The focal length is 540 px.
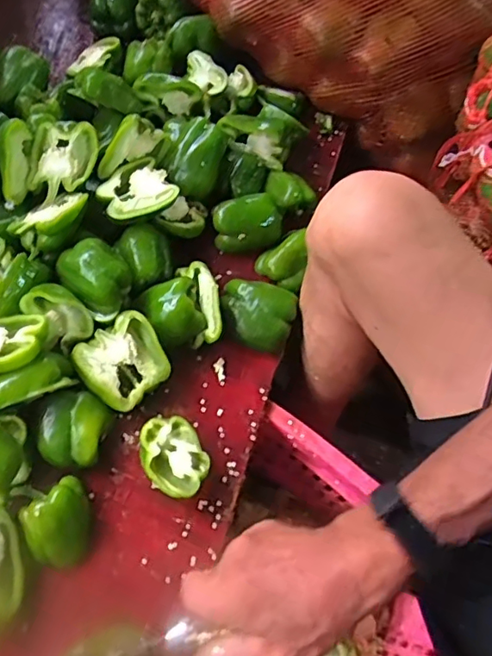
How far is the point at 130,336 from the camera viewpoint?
0.522 metres

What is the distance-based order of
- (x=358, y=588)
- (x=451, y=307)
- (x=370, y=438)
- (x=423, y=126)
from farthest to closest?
(x=370, y=438)
(x=423, y=126)
(x=451, y=307)
(x=358, y=588)

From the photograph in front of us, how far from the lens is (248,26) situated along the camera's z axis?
65.3cm

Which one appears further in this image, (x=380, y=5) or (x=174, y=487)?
(x=380, y=5)

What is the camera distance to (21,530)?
470mm

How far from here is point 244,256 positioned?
2.057 feet

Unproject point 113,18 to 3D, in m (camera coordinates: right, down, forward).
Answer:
(-0.184, -0.431, 0.696)

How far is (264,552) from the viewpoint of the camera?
0.394 meters

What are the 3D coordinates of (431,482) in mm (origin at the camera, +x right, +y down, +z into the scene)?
(116, 96, 379)

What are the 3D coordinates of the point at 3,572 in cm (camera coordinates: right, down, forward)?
(-19.7, 19.6, 44.5)

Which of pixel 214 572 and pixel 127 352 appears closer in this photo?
pixel 214 572

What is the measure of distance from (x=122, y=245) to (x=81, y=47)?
392mm

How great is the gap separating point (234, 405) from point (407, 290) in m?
0.215

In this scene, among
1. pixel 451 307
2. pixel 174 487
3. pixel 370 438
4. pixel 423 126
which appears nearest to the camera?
pixel 451 307

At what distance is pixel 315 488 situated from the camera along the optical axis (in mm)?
646

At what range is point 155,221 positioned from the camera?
1.946 feet

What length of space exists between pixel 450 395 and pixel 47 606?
1.208ft

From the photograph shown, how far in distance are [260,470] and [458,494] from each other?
0.382m

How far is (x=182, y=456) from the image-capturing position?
511 millimetres

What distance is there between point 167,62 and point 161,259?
0.286 metres

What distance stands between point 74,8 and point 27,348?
1.869 ft

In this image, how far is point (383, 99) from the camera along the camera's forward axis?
68.0cm

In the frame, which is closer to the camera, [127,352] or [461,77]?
[127,352]
